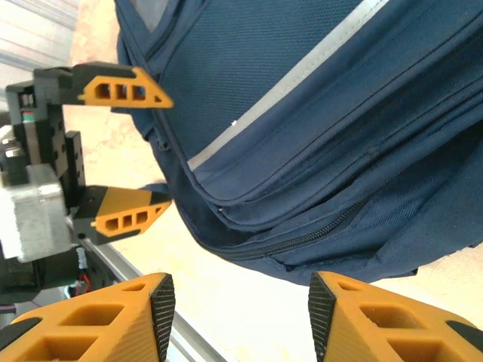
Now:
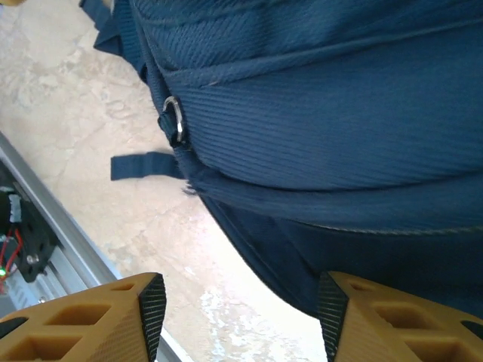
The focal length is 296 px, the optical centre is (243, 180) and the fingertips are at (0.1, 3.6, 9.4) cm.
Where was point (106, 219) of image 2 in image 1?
[148, 252]
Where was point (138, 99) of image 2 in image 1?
[150, 154]
